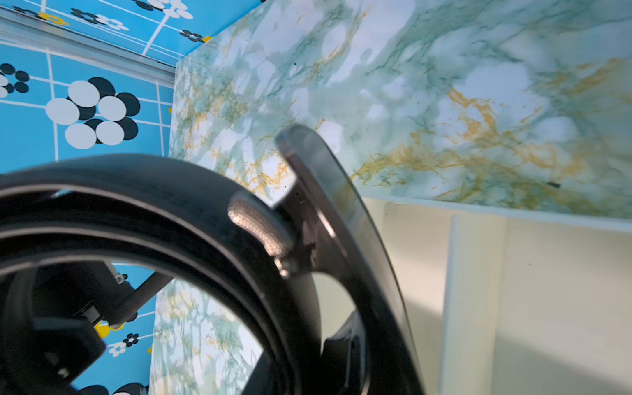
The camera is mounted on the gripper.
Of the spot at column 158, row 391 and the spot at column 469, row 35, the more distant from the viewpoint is the spot at column 158, row 391.
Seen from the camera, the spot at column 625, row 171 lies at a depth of 4.2 inches.
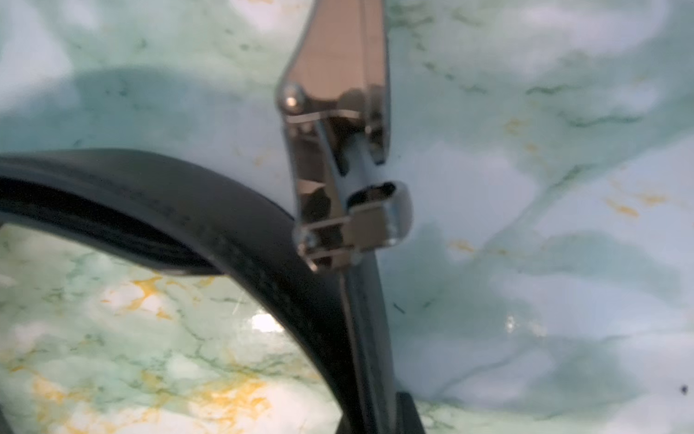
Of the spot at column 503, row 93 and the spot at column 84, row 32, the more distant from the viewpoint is the spot at column 84, row 32.
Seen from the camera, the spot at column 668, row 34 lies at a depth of 2.7 inches.
